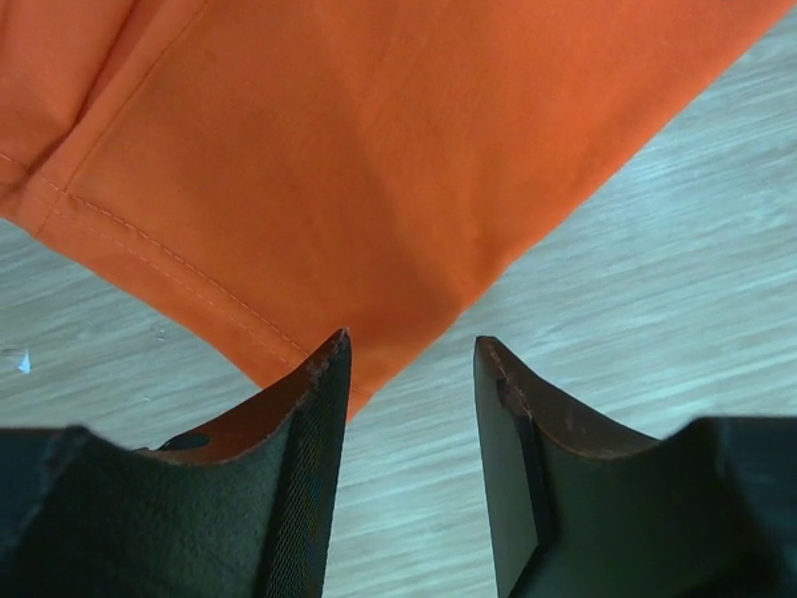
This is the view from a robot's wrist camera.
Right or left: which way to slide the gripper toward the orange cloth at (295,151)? Left.
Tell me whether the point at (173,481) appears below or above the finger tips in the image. Below.
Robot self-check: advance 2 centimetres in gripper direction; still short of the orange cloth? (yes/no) Yes.
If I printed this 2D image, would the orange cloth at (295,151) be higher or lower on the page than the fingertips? Higher.
